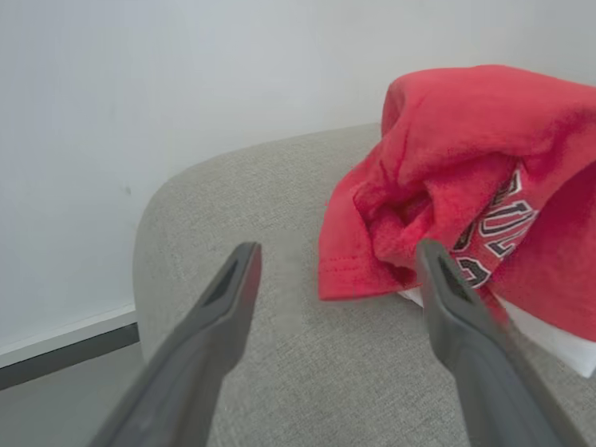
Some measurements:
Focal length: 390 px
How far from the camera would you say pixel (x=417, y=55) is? About 517 mm
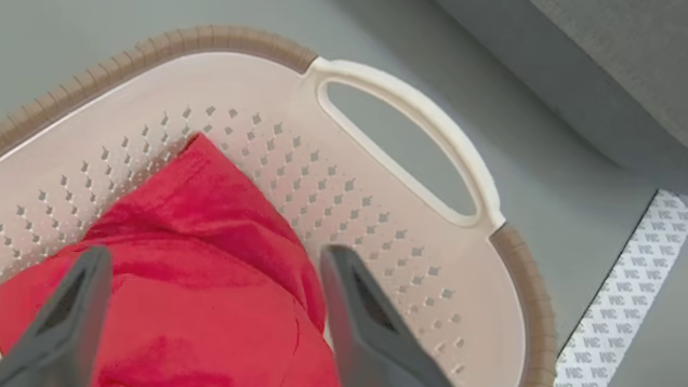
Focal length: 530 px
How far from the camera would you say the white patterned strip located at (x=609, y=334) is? About 441 mm
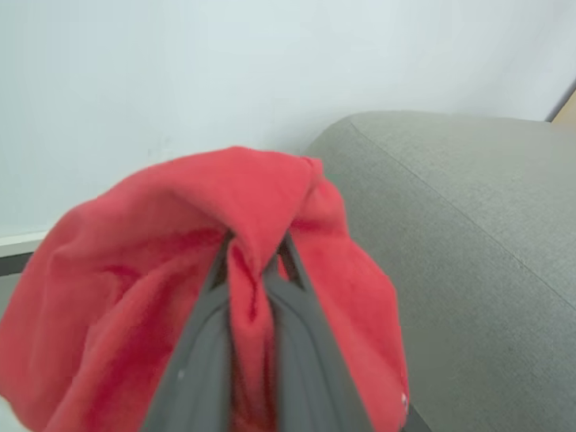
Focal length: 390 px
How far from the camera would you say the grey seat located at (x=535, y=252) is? About 423 mm
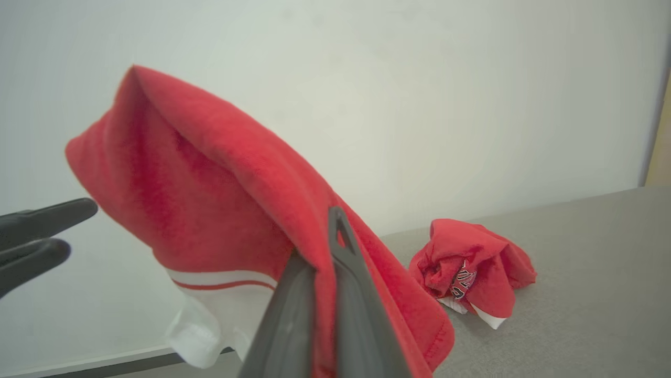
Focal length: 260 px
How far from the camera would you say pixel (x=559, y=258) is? About 374 mm
